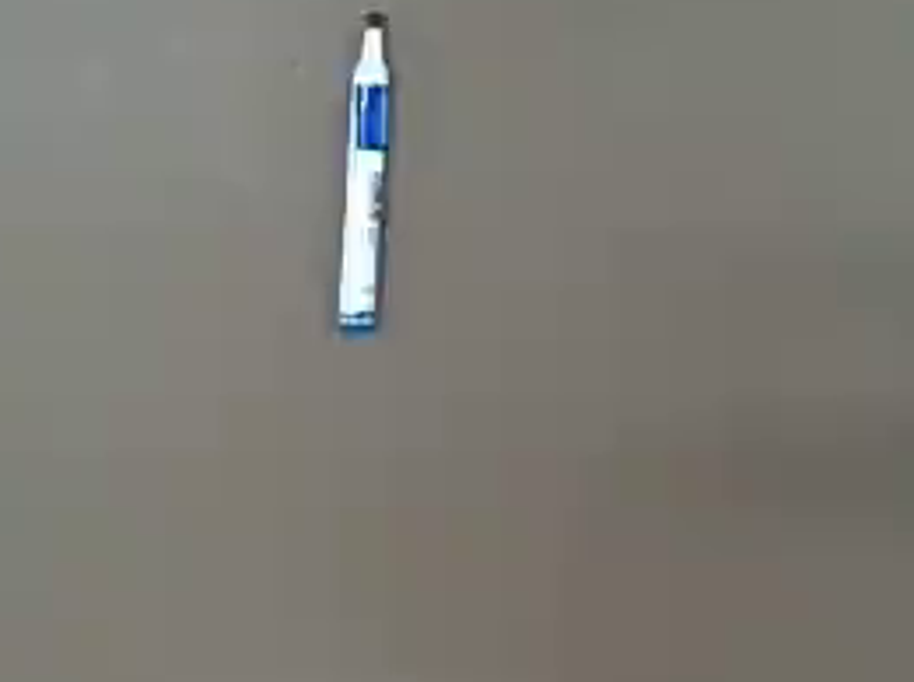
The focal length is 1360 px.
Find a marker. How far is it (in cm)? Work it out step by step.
Location: (369, 78)
Opposite edges: (357, 331), (374, 17)
Apparent span = sqrt((374 - 357)^2 + (331 - 17)^2) = 314 px
True span ≈ 13.5 cm
Distance = focal length * true span / apparent span = 1360 * 13.5 / 314 = 58.5 cm
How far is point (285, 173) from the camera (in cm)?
59.3
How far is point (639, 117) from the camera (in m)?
0.58
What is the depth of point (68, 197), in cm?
59.9
